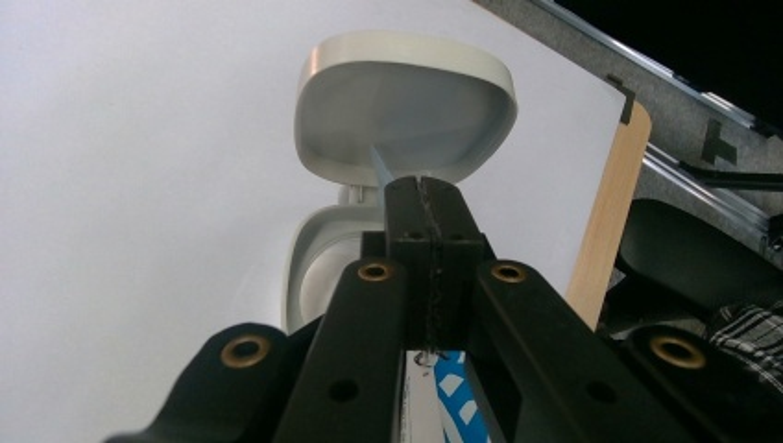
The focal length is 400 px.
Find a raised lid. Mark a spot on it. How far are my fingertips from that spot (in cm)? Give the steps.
Where the fingertips would meet: at (427, 228), depth ≈ 11.2 cm
Raised lid: at (407, 111), depth ≈ 14.1 cm
Forward = object depth − fingertip depth = 14.1 − 11.2 = 2.9 cm
Right of the fingertips ≈ -0.4 cm
Down from the fingertips ≈ -4.1 cm
Total distance = √(forward² + right² + down²) = √(2.9² + (-0.4)² + (-4.1)²) = 5.0 cm
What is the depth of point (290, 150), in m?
0.29
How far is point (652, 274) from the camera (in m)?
0.38
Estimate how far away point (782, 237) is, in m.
1.26
